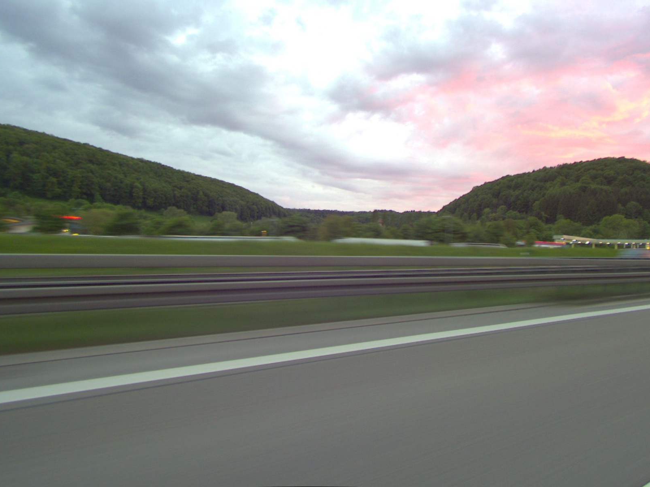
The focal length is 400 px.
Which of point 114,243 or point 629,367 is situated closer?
point 629,367

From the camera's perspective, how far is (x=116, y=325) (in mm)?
5858

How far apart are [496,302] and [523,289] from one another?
44.5 inches

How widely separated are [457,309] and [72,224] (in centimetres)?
6932

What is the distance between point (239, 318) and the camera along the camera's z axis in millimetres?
6995

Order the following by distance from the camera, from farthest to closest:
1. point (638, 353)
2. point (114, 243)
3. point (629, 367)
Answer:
point (114, 243) → point (638, 353) → point (629, 367)

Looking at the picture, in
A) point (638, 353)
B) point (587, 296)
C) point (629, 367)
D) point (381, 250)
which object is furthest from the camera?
point (381, 250)

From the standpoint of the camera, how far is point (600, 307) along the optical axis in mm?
11239

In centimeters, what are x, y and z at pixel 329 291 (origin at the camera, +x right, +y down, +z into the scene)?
(8, 86, 736)

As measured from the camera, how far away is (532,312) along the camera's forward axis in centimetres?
979

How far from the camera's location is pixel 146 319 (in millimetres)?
6197

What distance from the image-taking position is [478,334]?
722 cm

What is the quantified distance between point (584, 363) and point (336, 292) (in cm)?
389

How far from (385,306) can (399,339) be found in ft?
6.09

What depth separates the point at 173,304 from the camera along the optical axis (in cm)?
584

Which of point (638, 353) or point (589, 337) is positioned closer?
point (638, 353)

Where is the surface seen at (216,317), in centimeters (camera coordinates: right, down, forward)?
(-187, 123, 678)

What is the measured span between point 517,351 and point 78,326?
6.47 meters

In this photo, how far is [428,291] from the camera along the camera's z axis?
8.66 meters

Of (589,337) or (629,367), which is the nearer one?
(629,367)

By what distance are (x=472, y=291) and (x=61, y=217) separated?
6842 cm

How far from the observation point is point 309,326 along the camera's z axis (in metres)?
7.01

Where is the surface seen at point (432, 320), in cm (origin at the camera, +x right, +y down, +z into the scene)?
(218, 152, 825)
